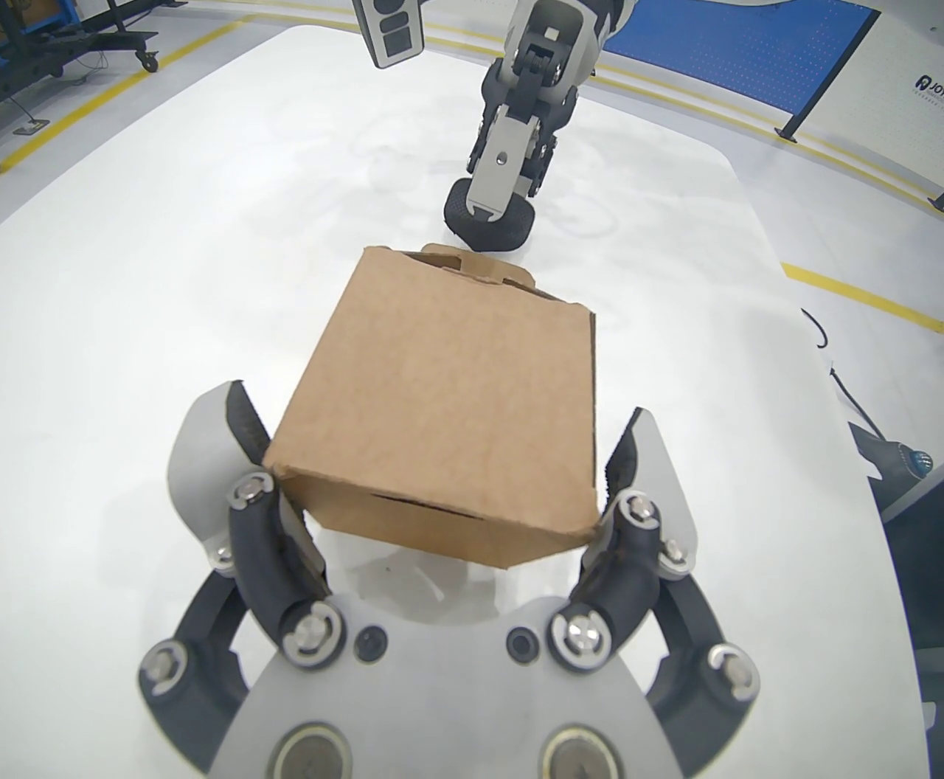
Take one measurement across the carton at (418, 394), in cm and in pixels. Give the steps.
Actual size ≈ 7.8 cm
Opposite edges: (306, 369), (595, 435)
Size in the image = √((595 - 306)² + (435 - 369)²) = 296 px
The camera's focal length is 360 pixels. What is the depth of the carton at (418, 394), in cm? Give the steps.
Distance from the camera = focal length × actual size / size in the image = 360 × 7.8 / 296 = 9.5 cm
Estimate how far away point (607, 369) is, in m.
0.218
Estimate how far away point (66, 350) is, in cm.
16.4
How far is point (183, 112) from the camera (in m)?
0.284
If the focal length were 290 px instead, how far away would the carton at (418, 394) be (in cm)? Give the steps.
Distance from the camera = focal length × actual size / size in the image = 290 × 7.8 / 296 = 7.6 cm
